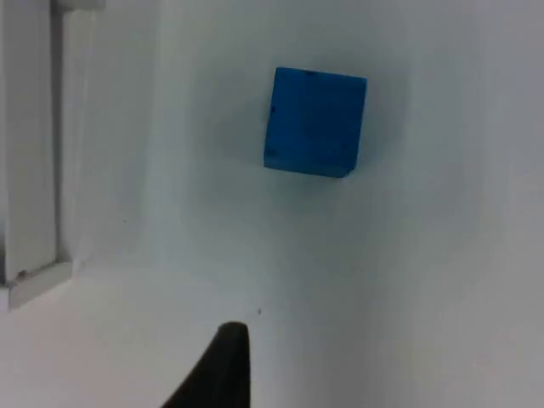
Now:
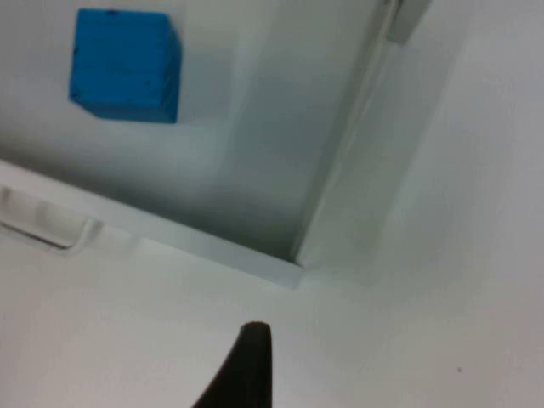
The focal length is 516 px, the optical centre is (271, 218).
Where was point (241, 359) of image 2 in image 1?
on the gripper
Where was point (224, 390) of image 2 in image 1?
on the gripper
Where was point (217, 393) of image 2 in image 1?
on the gripper
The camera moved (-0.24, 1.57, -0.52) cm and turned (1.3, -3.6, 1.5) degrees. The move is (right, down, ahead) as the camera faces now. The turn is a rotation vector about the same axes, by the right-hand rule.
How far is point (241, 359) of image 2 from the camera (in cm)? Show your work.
In image 1: it moves with the camera, so can't triangulate
Estimated depth ~ 9.4 cm
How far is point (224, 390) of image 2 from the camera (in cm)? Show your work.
In image 1: it moves with the camera, so can't triangulate
Estimated depth ~ 8.2 cm
